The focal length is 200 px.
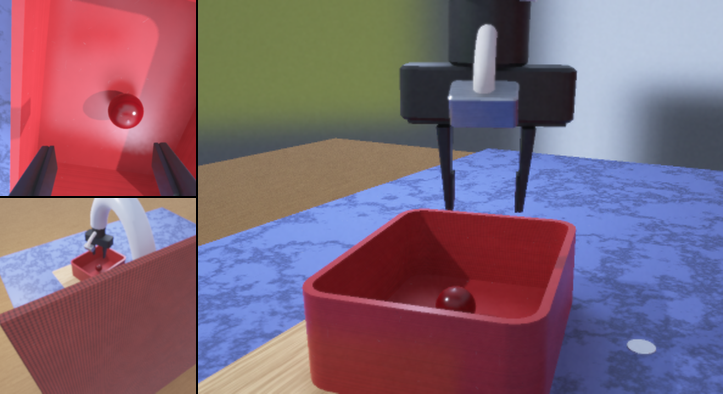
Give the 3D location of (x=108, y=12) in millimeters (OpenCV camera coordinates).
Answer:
(10, -84, 200)

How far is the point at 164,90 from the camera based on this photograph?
239 millimetres

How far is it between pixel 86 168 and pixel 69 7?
0.21 meters

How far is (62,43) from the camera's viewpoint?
0.696 ft

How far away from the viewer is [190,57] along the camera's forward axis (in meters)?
0.22

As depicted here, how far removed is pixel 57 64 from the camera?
0.729 feet

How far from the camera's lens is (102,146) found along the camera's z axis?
0.28m

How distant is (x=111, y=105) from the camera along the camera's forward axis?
0.713ft

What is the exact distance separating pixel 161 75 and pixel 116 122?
0.07m

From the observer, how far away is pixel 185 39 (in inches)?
8.38

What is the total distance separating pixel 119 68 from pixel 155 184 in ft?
0.57

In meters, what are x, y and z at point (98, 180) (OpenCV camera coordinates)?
(0.000, 0.110, 0.271)

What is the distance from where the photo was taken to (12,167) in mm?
180

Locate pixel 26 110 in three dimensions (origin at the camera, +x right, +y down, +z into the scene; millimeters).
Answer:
(-61, 11, 171)

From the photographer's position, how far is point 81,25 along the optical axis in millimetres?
205

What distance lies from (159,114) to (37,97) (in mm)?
147
